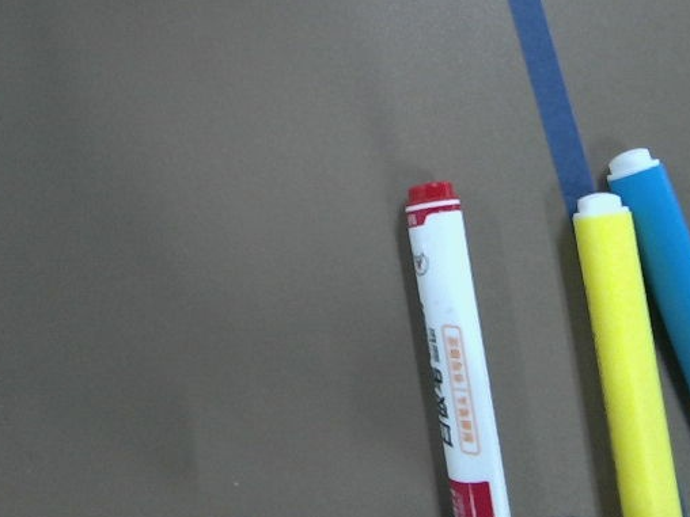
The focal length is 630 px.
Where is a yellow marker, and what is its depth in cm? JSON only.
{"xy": [603, 221], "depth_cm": 17.1}
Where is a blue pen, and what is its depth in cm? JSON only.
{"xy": [675, 276], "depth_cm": 17.2}
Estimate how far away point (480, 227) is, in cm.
18.3
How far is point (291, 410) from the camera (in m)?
0.18
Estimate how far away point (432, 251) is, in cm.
17.0
